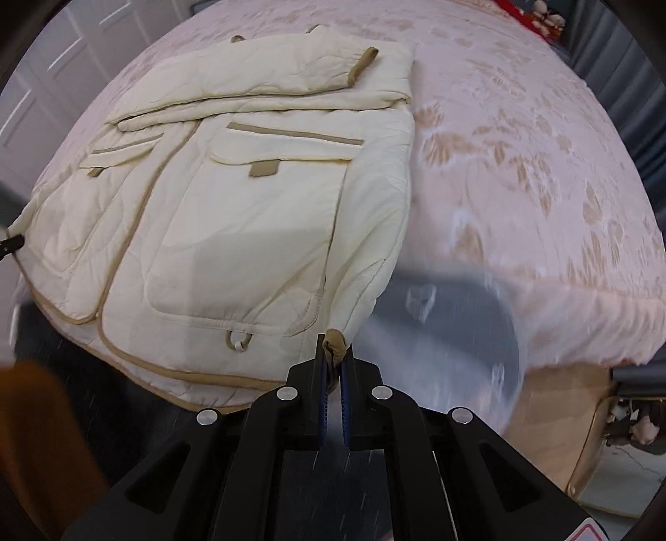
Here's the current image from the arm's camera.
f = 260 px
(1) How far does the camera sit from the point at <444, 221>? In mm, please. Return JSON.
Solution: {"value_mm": 222}
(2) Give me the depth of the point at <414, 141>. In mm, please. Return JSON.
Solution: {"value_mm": 246}
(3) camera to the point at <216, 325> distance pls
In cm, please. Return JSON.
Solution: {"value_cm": 16.5}
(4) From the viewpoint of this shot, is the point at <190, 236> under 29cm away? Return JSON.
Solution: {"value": true}
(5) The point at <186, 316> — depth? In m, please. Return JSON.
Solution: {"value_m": 0.167}
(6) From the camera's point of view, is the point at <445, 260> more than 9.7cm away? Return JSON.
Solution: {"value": true}
